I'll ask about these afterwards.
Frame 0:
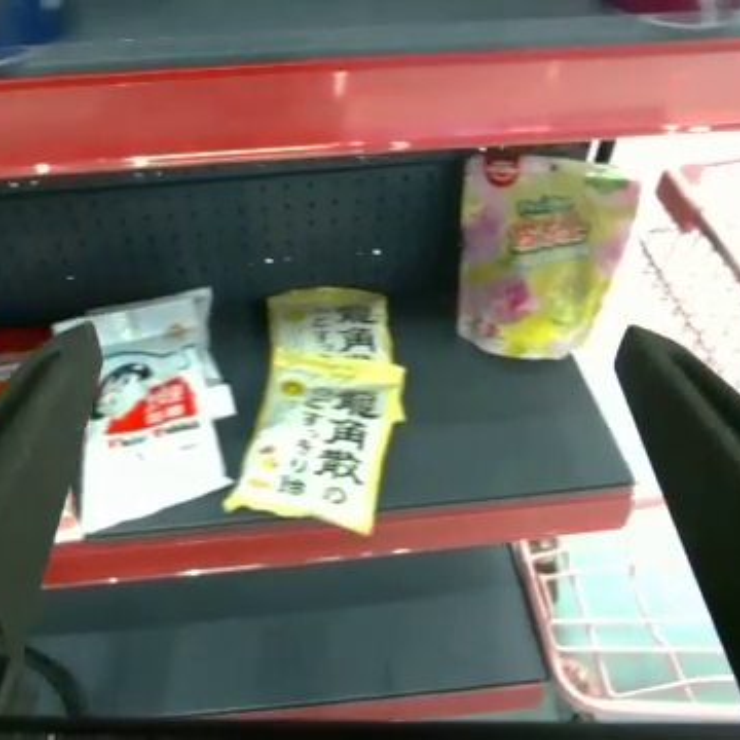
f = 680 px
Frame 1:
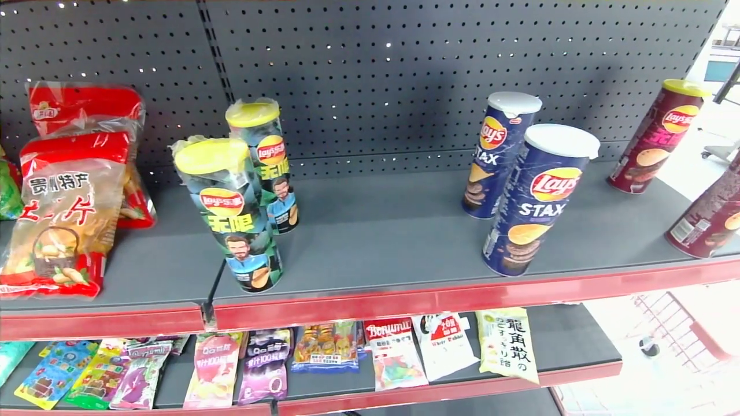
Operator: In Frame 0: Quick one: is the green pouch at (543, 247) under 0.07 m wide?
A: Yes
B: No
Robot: B: No
